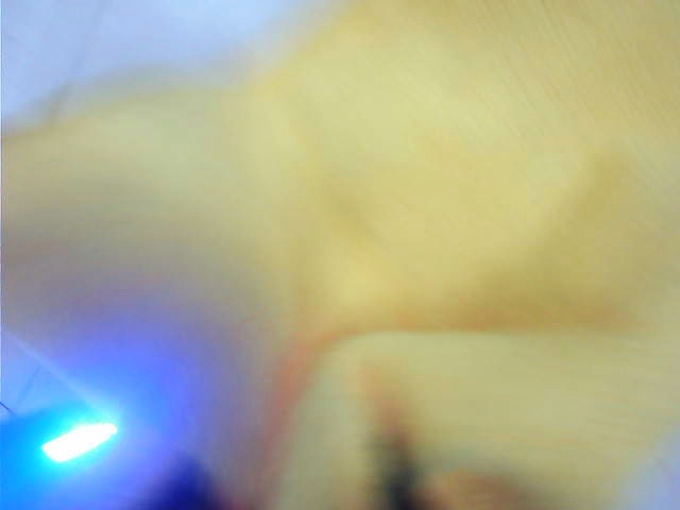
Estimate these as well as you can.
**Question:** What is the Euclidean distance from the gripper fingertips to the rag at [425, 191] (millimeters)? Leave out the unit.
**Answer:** 78

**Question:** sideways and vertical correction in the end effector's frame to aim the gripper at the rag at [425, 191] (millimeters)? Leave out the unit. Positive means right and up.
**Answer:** 31, 23

